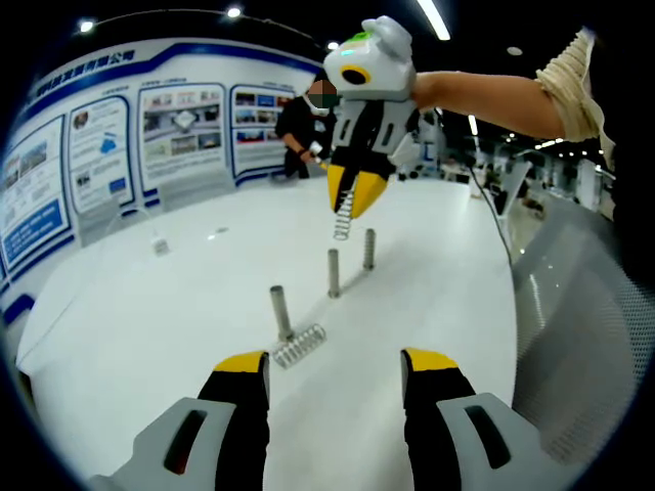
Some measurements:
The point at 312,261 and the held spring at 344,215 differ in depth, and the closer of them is the held spring at 344,215.
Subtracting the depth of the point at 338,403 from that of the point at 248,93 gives 67 in.
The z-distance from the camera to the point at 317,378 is 6 in.
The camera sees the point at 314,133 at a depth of 53 in.
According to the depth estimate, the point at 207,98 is 59 in from the camera.
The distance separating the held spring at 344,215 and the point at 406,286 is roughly 5 in.
